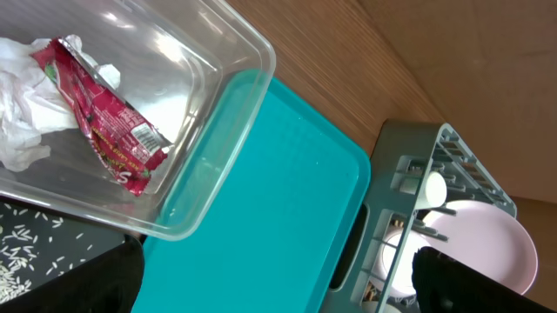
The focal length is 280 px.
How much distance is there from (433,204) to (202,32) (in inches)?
16.29

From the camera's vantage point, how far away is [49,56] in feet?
0.650

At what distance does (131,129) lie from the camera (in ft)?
0.862

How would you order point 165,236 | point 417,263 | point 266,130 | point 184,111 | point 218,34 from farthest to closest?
1. point 266,130
2. point 184,111
3. point 218,34
4. point 165,236
5. point 417,263

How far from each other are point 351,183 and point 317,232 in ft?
0.337

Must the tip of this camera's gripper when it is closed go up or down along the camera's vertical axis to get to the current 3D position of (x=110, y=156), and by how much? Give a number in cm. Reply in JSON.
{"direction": "up", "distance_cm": 3.5}

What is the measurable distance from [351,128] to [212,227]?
0.905 ft

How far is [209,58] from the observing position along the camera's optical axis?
313 millimetres

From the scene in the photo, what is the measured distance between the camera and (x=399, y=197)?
45.0cm

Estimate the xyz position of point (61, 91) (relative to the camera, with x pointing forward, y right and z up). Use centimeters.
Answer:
(21.7, -17.0, 5.1)

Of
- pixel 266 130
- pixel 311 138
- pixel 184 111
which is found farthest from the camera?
pixel 311 138

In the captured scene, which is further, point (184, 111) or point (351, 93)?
point (351, 93)

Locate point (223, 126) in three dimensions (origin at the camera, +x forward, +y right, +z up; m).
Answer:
(0.289, -0.058, 0.032)

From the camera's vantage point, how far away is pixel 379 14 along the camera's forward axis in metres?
0.465

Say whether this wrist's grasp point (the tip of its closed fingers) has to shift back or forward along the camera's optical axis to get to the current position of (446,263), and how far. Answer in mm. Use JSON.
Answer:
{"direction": "back", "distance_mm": 17}

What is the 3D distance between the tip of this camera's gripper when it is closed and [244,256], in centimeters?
30.1

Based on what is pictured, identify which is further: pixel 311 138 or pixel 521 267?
pixel 521 267

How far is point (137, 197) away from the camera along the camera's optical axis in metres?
0.291

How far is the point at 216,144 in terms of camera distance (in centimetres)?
27.9

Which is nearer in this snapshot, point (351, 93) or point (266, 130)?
point (266, 130)

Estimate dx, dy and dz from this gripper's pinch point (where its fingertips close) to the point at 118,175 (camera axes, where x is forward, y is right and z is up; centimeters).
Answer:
(15.4, -14.2, 1.8)

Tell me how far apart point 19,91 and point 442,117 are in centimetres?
72.9

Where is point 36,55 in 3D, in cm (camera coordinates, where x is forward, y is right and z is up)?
(19.8, -17.2, 7.3)

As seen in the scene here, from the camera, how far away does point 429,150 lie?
1.460 ft

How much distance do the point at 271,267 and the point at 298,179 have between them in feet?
0.432

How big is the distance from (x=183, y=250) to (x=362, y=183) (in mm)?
308

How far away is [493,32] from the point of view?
1.312 feet
